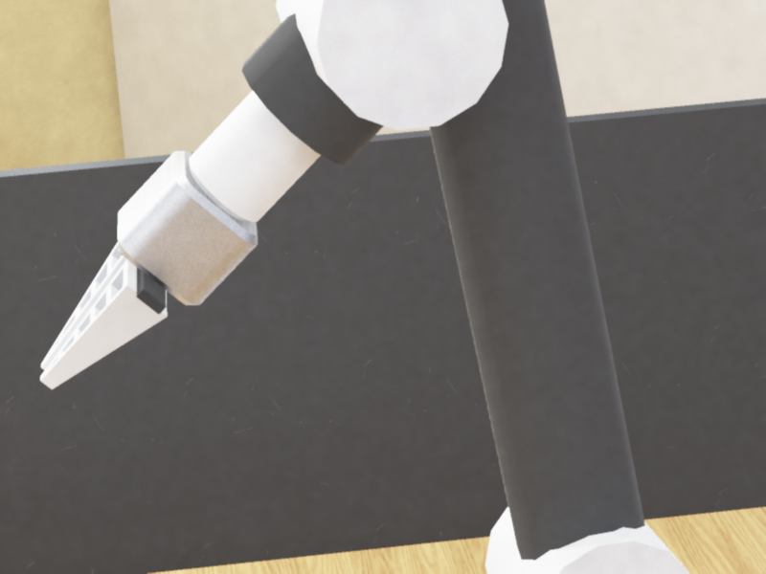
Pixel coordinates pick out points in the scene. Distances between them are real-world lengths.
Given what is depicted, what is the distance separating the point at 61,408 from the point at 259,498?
0.178 metres

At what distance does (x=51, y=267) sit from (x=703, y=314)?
525 mm

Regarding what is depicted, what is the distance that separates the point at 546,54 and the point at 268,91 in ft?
0.524

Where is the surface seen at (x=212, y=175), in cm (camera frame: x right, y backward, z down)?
(-8.6, -138.3, -5.6)

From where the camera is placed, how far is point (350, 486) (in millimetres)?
2230

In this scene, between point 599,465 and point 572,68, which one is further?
point 572,68

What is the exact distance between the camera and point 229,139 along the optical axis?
138.1 cm

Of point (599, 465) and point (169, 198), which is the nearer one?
point (169, 198)

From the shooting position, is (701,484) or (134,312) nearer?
(134,312)

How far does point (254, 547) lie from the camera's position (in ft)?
7.337

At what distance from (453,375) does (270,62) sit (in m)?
0.876

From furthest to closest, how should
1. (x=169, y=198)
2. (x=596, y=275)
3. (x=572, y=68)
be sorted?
(x=572, y=68), (x=596, y=275), (x=169, y=198)

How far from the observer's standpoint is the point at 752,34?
476.9cm

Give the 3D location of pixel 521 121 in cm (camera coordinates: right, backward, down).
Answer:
(7.2, -142.4, -8.6)

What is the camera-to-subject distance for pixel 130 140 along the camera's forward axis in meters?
6.103

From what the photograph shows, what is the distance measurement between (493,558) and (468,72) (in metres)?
0.351

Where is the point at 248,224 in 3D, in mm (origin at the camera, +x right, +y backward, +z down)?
(-69, -1401, -32)

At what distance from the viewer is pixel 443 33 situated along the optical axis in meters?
1.330

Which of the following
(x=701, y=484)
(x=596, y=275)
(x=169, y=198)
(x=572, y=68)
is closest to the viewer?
(x=169, y=198)

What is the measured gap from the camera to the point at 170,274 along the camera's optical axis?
139.3 cm

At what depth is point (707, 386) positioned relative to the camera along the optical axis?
223.9 centimetres

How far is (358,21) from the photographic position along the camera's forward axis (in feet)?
4.327

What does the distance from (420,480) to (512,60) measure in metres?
0.867
